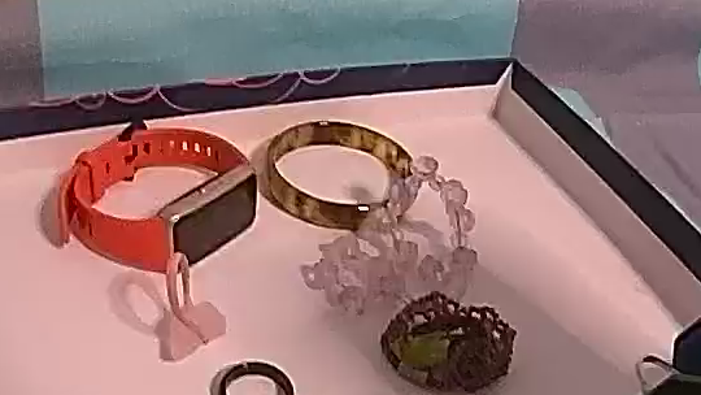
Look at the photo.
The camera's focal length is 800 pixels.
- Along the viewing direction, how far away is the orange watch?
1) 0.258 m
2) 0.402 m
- 1
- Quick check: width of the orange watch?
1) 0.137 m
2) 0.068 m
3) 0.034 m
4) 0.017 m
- 2
